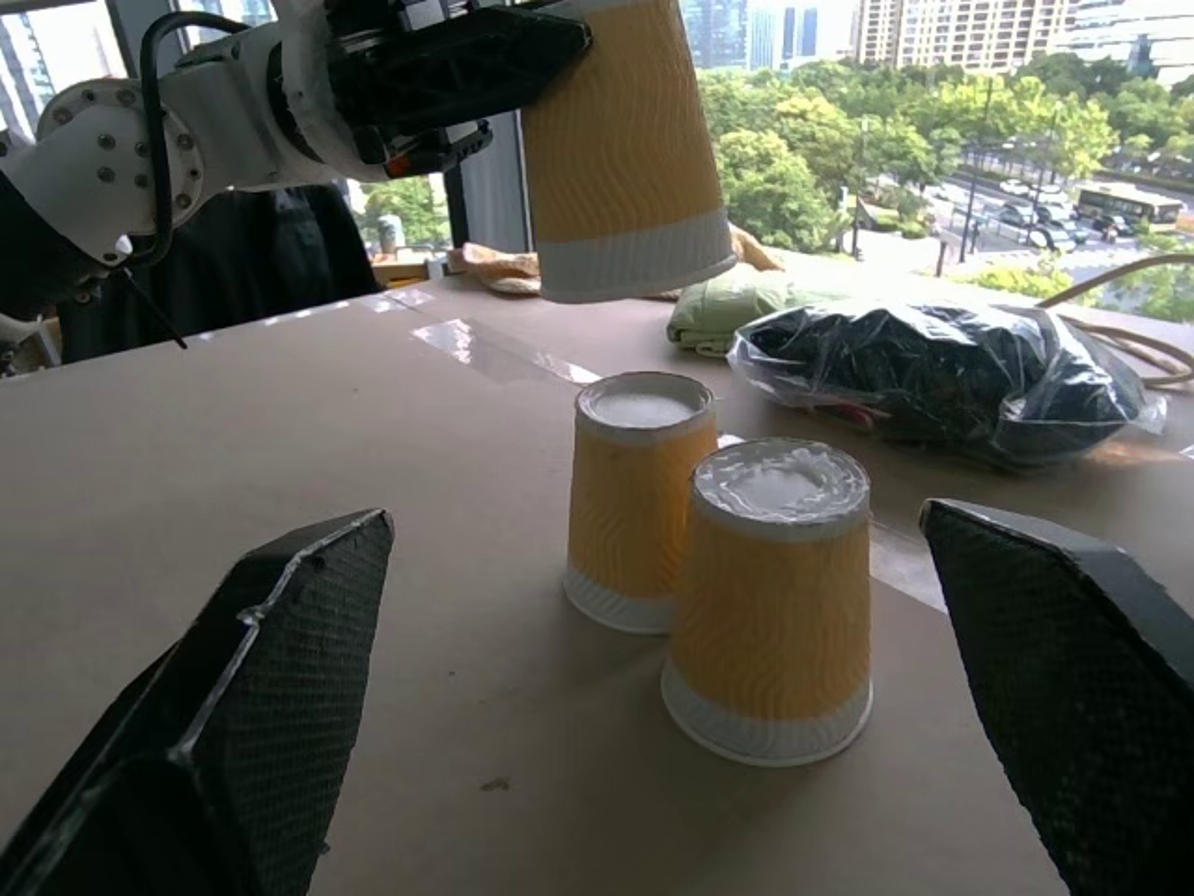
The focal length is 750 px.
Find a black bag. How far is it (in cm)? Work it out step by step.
Position in the image: (933, 383)
Endpoints: (932, 444), (945, 301)
Span in pixels = √((945 − 932)² + (444 − 301)²) = 144 px
Physical span ≈ 7.6 cm
Depth = focal length × physical span / span in pixels = 750 × 7.6 / 144 = 39.6 cm
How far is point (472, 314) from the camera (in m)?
0.68
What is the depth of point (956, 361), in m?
0.36
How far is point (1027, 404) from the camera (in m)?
0.35
